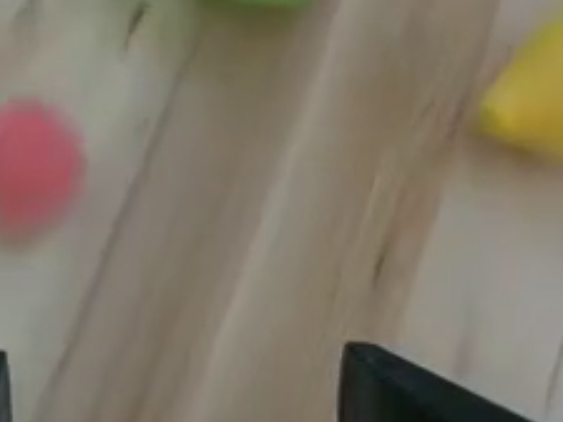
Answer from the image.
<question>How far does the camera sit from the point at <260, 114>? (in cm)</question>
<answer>~21.9 cm</answer>
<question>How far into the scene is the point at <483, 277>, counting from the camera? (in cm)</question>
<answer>~22.9 cm</answer>
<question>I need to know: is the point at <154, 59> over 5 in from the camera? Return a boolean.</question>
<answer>true</answer>
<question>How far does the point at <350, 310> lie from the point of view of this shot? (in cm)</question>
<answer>~21.3 cm</answer>
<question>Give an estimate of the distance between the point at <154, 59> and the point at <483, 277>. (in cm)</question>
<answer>~10.4 cm</answer>
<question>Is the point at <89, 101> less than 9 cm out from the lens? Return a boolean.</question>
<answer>false</answer>
